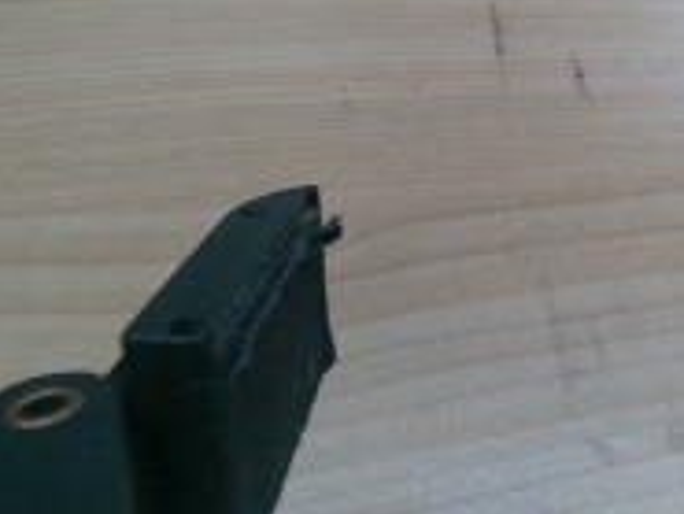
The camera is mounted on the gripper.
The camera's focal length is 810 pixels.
Guess how far pixel (260, 460) is from the lens.
(1) 0.082 m (2) 0.059 m
-> (1) 0.082 m
Say the depth of pixel (390, 319).
(1) 0.177 m (2) 0.084 m
-> (1) 0.177 m
i need the depth for pixel (393, 345)
(1) 0.124 m (2) 0.174 m (3) 0.088 m (4) 0.245 m
-> (2) 0.174 m
Determine the distance from pixel (57, 486) to pixel (393, 345).
(1) 0.432 m (2) 0.223 m (3) 0.116 m
-> (3) 0.116 m
How far is pixel (109, 416) from where the picture was taken?
(1) 0.070 m (2) 0.131 m
-> (1) 0.070 m
Less than 0.06 m from the camera: is that where pixel (290, 349) is?
(1) No (2) Yes
-> (1) No
Roughly how much farther back than pixel (57, 486) is pixel (364, 334)?
(1) 0.196 m (2) 0.113 m (3) 0.342 m (4) 0.595 m
-> (2) 0.113 m
